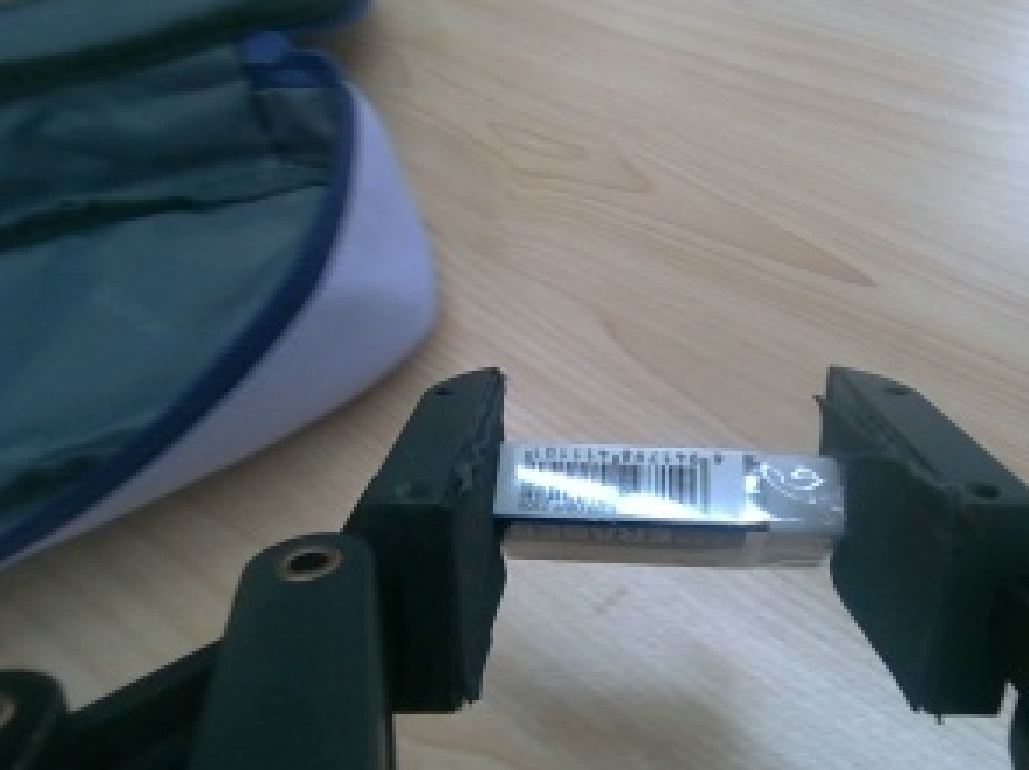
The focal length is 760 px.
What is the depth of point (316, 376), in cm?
16.8
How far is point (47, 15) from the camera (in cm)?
24.5
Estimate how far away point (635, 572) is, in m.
0.173
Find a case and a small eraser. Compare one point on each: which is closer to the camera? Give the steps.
Case: at (68, 264), depth ≈ 21.8 cm
Small eraser: at (652, 498), depth ≈ 8.0 cm
Depths: 8.0 < 21.8
Closer to the camera: small eraser
